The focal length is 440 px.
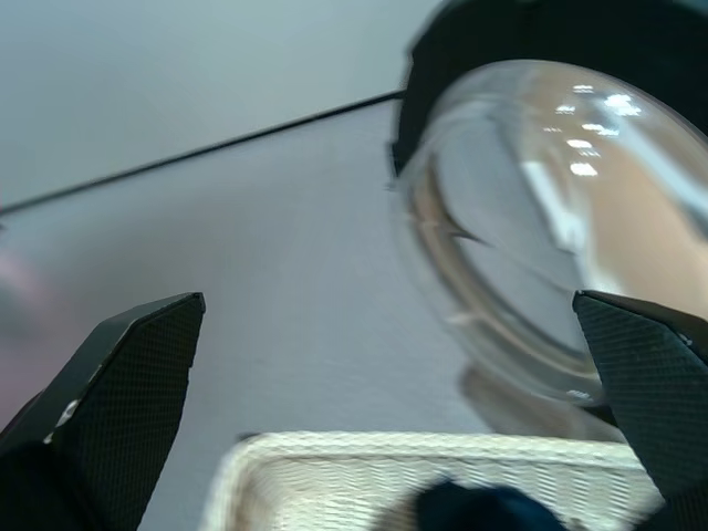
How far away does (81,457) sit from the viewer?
59 mm

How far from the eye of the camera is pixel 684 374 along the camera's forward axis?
0.241 ft

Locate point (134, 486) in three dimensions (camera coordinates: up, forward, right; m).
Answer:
(-0.037, 0.071, -0.036)

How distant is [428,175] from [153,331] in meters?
0.32

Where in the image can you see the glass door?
(531, 221)

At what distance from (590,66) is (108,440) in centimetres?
27.2

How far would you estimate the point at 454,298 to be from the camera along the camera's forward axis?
15.66 inches

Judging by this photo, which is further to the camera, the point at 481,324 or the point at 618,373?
the point at 481,324

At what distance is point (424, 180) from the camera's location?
0.38 m

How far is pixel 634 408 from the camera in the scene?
88 mm

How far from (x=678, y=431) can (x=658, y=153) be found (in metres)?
0.20

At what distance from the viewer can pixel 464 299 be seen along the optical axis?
15.46 inches

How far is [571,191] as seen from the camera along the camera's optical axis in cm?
27.2

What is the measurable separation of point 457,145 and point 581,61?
0.371 ft

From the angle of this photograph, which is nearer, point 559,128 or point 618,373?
point 618,373

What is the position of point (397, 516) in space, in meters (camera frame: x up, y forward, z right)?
(-0.181, 0.308, 0.034)

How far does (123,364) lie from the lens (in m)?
0.07

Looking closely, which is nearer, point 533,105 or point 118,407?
point 118,407
